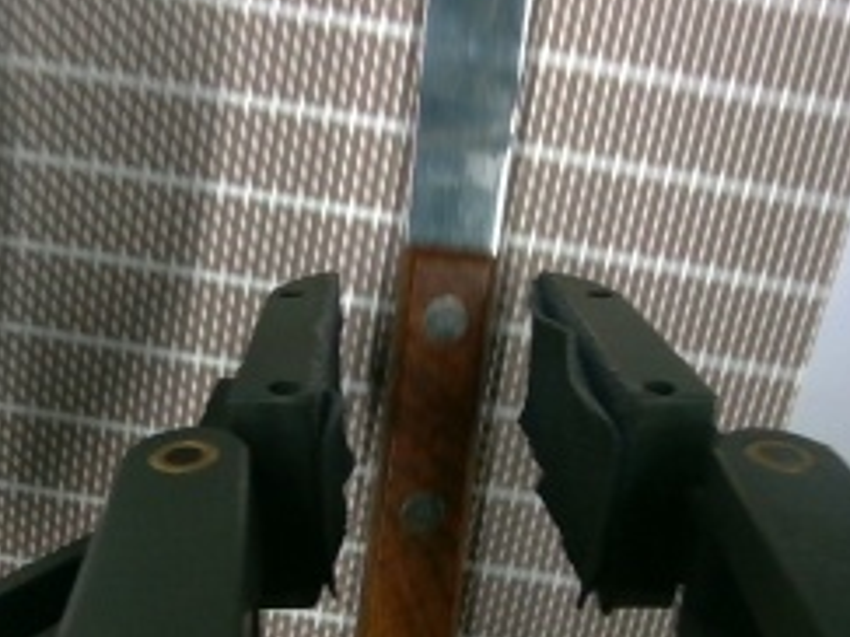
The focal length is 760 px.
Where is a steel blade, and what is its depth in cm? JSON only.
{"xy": [473, 103], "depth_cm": 10.7}
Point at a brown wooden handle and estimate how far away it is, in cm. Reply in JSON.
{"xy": [425, 523], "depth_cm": 11.8}
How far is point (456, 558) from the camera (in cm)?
11.9
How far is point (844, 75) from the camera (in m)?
0.106
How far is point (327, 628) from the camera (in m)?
0.128
